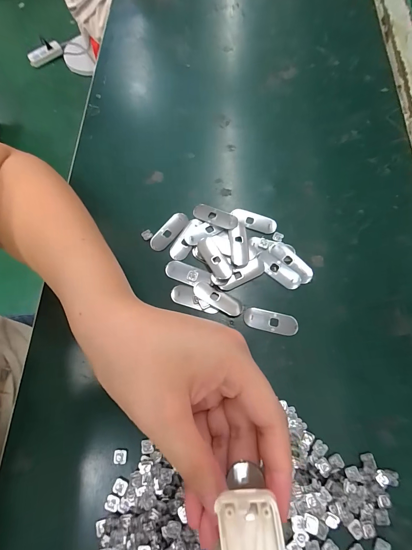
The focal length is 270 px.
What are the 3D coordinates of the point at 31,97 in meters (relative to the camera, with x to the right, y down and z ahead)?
(-0.791, -0.805, 1.237)

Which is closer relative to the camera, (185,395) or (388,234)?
(185,395)

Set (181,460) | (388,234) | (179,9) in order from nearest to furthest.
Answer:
(181,460) → (388,234) → (179,9)

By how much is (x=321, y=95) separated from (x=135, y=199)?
26.8 cm

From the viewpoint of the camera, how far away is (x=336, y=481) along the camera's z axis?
215 mm

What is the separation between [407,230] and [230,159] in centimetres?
20.6

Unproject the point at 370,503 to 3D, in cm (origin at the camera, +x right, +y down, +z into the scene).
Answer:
(12.6, 17.4, 21.0)

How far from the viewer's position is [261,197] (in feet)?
1.000

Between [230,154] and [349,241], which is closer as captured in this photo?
[349,241]

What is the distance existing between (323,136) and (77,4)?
820mm

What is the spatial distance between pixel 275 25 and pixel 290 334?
436 mm

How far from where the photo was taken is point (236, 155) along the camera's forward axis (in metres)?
0.323

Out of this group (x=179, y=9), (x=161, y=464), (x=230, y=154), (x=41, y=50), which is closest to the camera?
(x=161, y=464)

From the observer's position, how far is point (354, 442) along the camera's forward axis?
0.740 feet

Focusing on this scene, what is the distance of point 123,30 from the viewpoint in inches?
15.13

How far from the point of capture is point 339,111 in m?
0.337

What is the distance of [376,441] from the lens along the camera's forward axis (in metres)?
0.226

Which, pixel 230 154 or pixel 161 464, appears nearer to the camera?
pixel 161 464

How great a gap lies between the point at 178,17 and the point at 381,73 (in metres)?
0.289

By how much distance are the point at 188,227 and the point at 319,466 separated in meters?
0.242

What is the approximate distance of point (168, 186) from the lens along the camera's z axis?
1.019 ft

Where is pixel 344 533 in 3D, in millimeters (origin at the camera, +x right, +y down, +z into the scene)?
(104, 193, 206)

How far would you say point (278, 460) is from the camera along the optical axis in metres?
0.128
